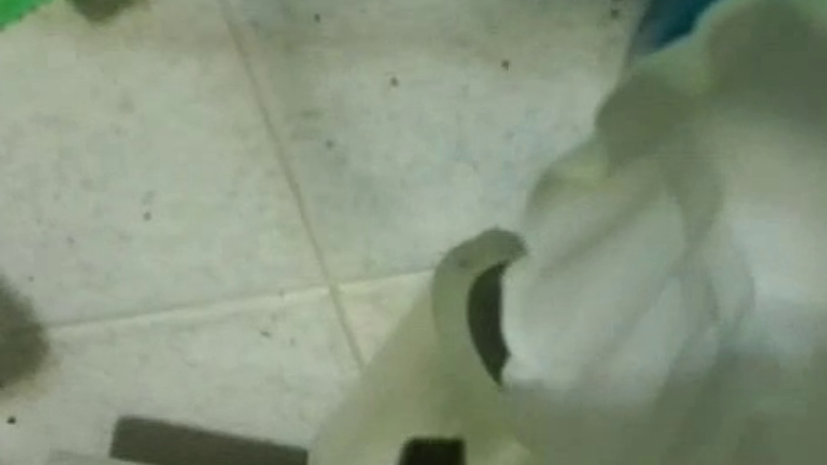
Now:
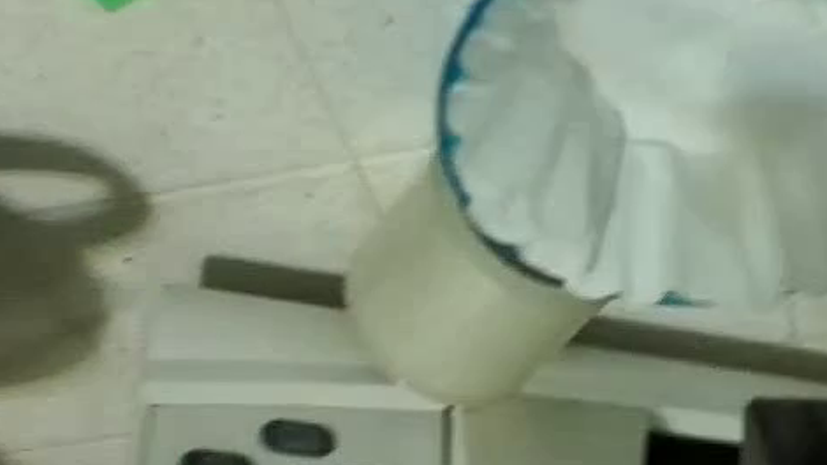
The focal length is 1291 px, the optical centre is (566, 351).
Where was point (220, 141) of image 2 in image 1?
[149, 255]
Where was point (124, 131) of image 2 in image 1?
[15, 234]
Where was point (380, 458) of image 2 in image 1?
out of view
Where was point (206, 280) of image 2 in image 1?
[117, 450]
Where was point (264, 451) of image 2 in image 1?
out of view
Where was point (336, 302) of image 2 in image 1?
out of view
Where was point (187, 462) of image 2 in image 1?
out of view
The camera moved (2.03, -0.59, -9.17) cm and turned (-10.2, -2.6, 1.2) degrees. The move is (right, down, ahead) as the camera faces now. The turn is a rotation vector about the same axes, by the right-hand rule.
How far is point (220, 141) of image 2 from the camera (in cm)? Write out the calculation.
Match in image 1: (149, 255)
Lens distortion: small
Corrected for the turn = (149, 255) rotated by (10.2, 2.6, -1.2) degrees = (198, 30)
Parallax in y = 30 - 141 = -111 px
Pixels from centre = 30 - 351 = -321 px
Depth = (focal length · move down - pixels from centre · move ahead) / parallax = (1291 · (-0.59) - (-321) · (-9.17)) / (-111) = (-761.69 - 2943.57) / (-111) = -3705.26 / (-111) = 33.4 cm
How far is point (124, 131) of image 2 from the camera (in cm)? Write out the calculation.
Match in image 1: (15, 234)
Lens distortion: small
Corrected for the turn = (15, 234) rotated by (10.2, 2.6, -1.2) degrees = (62, 12)
Parallax in y = 12 - 131 = -119 px
Pixels from centre = 12 - 351 = -339 px
Depth = (focal length · move down - pixels from centre · move ahead) / parallax = (1291 · (-0.59) - (-339) · (-9.17)) / (-119) = (-761.69 - 3108.63) / (-119) = -3870.32 / (-119) = 32.5 cm
